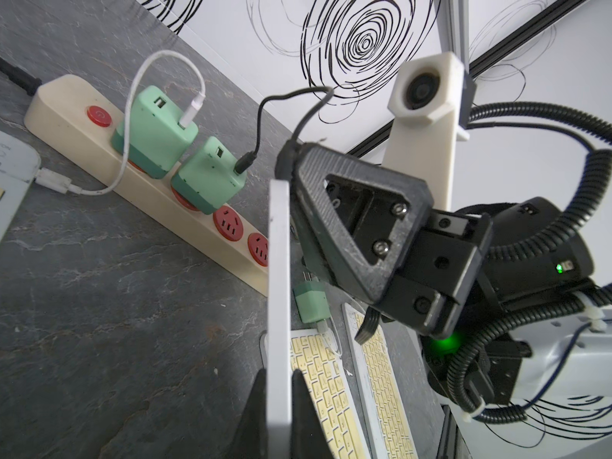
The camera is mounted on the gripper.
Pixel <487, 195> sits 28.8 inches from the camera.
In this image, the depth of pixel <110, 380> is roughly 5.4 inches.
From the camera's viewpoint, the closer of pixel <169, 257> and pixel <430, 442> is pixel <169, 257>.
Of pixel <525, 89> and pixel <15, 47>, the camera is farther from pixel <525, 89>.
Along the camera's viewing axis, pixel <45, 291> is 5.1 inches out.
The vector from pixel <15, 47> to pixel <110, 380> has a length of 9.3 inches.
